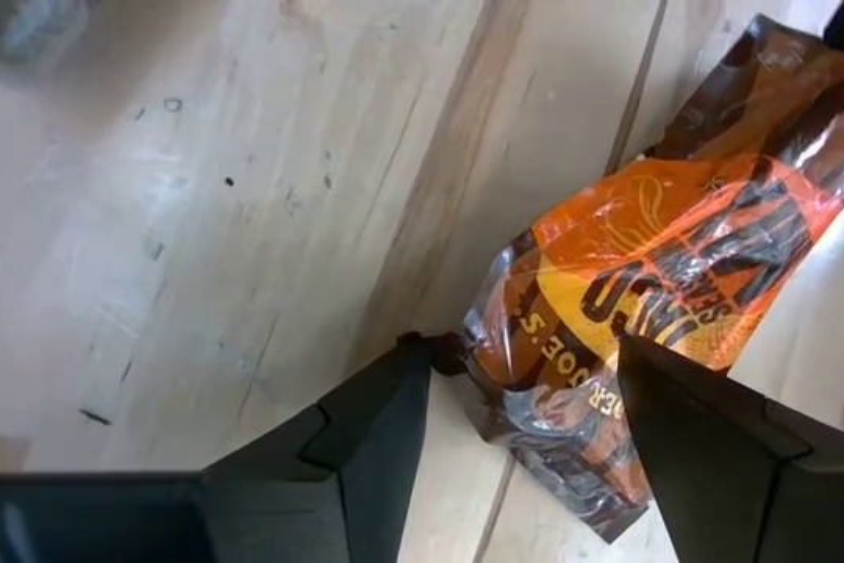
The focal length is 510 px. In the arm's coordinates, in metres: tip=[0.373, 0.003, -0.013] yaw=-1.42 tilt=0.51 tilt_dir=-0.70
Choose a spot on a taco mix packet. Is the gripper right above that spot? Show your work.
Taco mix packet: pixel (661, 257)
Going straight down, the gripper lands at: (535, 367)
Gap right in the picture ≈ 0.014 m
Gap up in the picture ≈ 0.023 m
Picture right, in the arm's axes = (cos(yaw), sin(yaw)) = (cos(-1.42), sin(-1.42)) = (0.150, -0.989)
Picture up, in the arm's axes = (-sin(yaw), cos(yaw)) = (0.989, 0.150)
Move = gap right * picture right + gap up * picture up = 0.014 * (0.150, -0.989) + 0.023 * (0.989, 0.150) = (0.025, -0.010) m
Goal = tip + move = (0.373, 0.003) + (0.025, -0.010) = (0.398, -0.007) m
Length of the move = sqrt(0.025^2 + (-0.010)^2) = 0.027 m
Lined up (within 0.02 m)? 0.027 >= 0.02, so no
